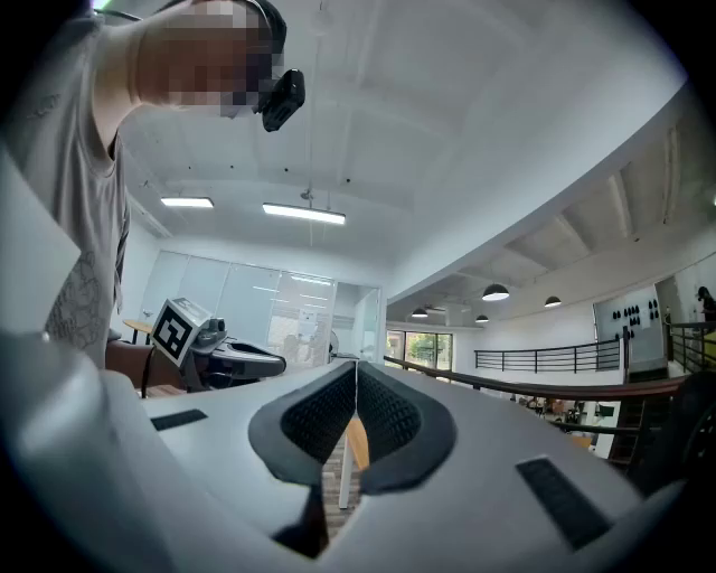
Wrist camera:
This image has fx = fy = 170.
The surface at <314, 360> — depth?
271.6 cm.

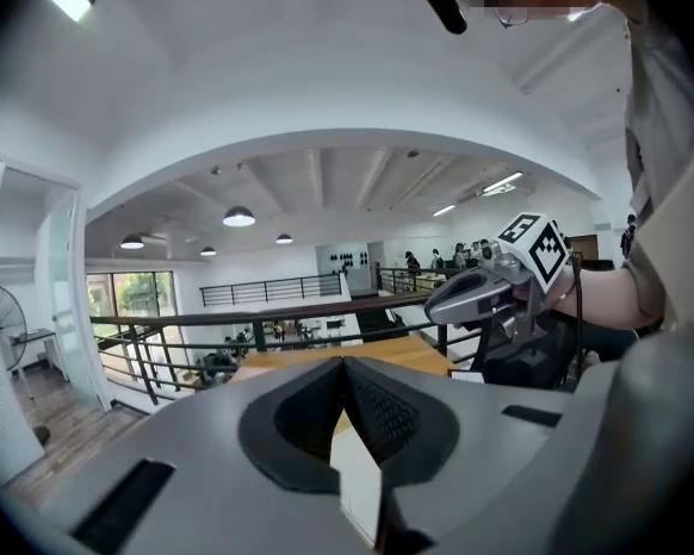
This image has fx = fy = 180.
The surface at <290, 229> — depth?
652.2 cm.

